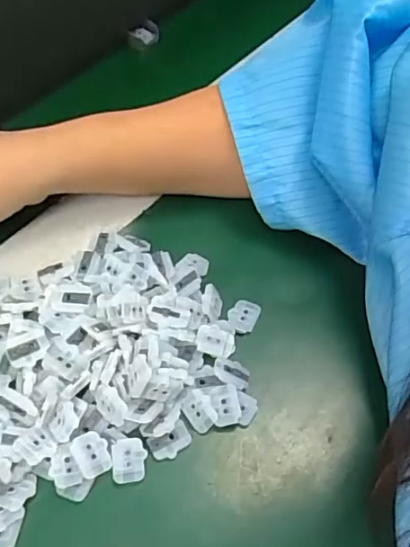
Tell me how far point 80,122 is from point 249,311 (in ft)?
0.50

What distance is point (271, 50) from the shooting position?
1.097 ft

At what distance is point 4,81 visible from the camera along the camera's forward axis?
618mm

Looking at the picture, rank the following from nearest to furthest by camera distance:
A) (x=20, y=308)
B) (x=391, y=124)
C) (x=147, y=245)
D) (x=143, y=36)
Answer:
(x=391, y=124), (x=20, y=308), (x=147, y=245), (x=143, y=36)

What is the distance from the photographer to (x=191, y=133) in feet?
1.07

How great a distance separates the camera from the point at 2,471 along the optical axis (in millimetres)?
250

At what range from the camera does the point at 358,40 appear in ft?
0.91

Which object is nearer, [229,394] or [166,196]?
[229,394]

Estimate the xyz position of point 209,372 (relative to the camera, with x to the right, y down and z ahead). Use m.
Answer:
(0.003, 0.057, 0.292)

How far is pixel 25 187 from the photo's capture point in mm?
315

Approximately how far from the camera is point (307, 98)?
12.44 inches

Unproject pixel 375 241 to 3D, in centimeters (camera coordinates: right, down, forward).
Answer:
(9.0, -1.7, 27.0)

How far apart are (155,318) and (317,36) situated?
0.19 m

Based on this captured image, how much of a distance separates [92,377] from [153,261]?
0.272 ft

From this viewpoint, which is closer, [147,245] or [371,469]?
[371,469]

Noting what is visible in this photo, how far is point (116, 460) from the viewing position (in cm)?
26.2

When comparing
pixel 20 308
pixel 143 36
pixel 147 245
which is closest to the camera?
pixel 20 308

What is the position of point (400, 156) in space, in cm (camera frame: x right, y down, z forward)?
(9.8, -5.8, 25.9)

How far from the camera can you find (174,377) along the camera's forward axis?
0.899 ft

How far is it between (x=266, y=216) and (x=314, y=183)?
36 millimetres

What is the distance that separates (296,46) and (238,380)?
20.4 cm

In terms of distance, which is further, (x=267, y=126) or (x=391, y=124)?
(x=267, y=126)

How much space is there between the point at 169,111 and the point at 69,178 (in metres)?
0.07
